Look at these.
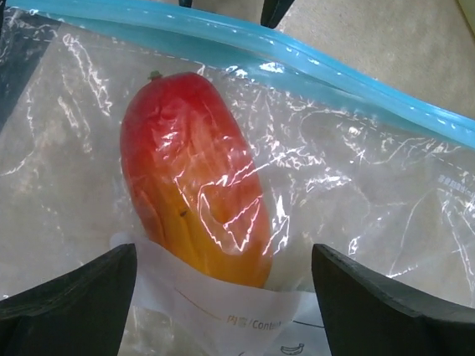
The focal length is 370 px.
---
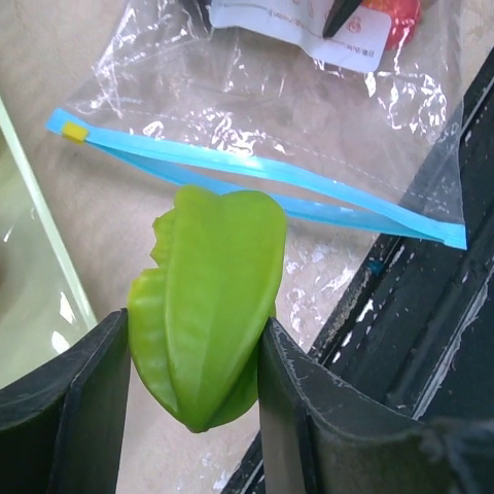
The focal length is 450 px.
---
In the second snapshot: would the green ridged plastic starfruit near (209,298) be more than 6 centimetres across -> no
